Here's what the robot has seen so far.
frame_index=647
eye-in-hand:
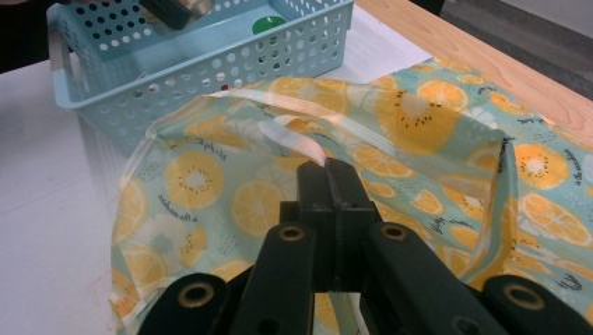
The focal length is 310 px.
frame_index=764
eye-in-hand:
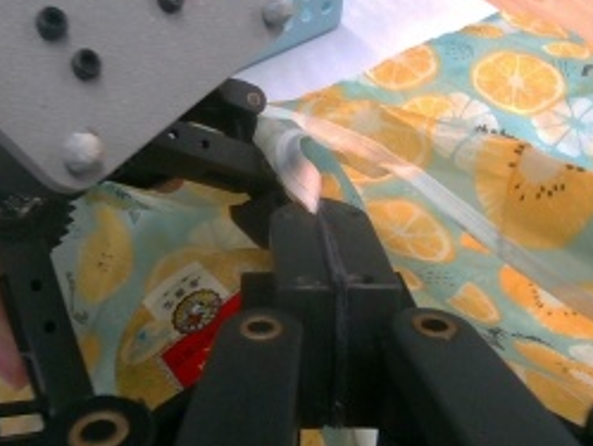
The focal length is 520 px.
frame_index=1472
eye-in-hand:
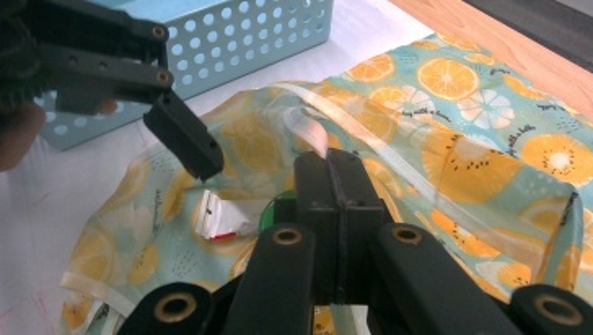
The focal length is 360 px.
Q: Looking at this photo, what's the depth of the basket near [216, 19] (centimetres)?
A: 26.6 centimeters.
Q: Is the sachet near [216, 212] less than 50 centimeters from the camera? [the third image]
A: yep
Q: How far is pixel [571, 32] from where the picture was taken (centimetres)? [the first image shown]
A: Close to 131.3 centimeters.
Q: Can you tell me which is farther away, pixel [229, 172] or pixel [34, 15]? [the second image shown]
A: I'd go with pixel [229, 172].
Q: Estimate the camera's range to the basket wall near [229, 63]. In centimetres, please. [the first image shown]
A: 28.6 centimeters, roughly.
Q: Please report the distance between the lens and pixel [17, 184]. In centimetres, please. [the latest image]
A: Looks like 26.6 centimeters.
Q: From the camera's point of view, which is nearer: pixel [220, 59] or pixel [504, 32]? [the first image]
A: Pixel [220, 59] is closer to the camera.
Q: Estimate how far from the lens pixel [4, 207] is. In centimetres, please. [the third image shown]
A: That's 25.5 centimeters.
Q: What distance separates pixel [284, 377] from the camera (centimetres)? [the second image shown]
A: I'd estimate 6.3 centimeters.
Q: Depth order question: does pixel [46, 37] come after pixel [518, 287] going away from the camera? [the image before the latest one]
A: nope
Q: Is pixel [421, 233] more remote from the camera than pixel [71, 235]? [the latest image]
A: nope
